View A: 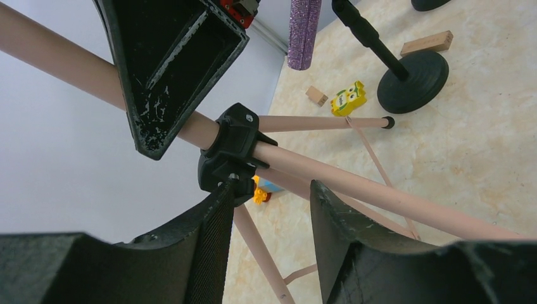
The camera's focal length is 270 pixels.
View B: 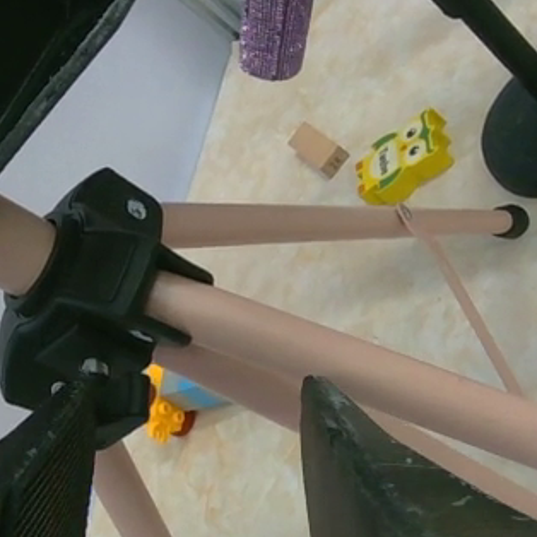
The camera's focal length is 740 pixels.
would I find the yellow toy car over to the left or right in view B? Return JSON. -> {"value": "right"}
